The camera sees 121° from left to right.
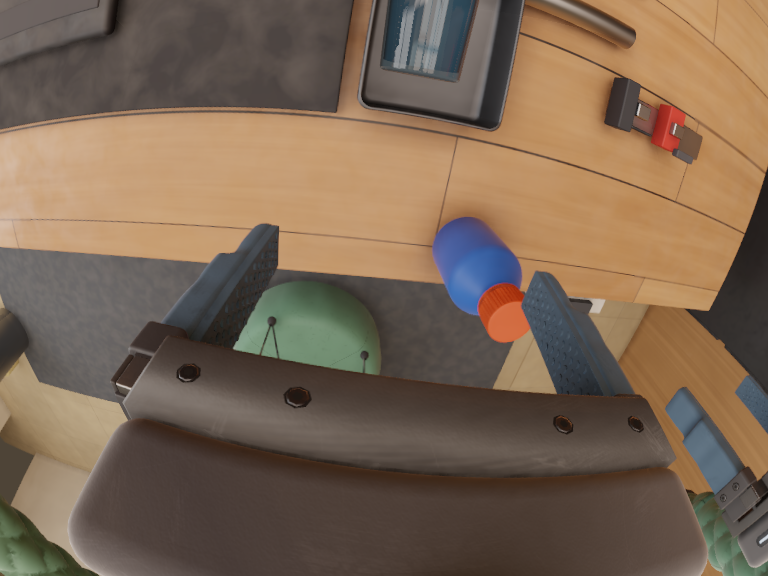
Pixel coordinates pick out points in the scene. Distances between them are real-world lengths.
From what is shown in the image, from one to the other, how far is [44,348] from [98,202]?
1796mm

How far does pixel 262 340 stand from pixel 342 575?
1120 mm

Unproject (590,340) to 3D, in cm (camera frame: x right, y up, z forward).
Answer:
(7.0, -1.8, 10.9)

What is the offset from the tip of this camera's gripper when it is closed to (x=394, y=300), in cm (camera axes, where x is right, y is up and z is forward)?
(2.8, -5.4, 115.6)

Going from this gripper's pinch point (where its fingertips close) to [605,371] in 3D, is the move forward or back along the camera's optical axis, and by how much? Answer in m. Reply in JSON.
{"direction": "back", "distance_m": 0.056}

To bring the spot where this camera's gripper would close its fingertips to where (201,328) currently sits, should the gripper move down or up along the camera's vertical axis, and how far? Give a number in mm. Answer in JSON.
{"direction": "down", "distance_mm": 19}

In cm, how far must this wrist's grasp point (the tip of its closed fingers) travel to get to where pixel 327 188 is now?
22.0

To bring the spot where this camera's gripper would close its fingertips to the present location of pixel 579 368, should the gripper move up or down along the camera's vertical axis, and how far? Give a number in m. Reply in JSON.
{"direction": "down", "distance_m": 0.035}

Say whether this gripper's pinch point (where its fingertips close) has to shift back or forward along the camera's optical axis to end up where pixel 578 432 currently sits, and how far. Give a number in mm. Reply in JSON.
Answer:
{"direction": "back", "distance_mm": 92}

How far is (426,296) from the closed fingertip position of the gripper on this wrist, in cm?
116.9

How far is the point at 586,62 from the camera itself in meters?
0.286

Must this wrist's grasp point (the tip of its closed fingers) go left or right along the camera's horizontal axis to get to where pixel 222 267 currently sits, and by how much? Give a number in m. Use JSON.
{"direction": "left", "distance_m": 0.062}

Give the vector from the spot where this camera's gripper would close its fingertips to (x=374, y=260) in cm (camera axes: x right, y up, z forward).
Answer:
(-2.0, 2.1, 23.6)

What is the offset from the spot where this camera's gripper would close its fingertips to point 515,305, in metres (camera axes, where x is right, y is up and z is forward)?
(0.088, -0.022, 0.107)

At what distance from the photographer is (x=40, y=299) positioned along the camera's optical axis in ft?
3.768

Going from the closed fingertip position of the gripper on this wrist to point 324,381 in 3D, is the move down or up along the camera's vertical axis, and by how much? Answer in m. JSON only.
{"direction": "down", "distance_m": 0.026}

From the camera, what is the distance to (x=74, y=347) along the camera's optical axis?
1.300m

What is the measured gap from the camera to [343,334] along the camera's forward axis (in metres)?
1.103

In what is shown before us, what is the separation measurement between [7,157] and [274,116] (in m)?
0.379

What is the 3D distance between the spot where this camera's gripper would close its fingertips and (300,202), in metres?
0.229
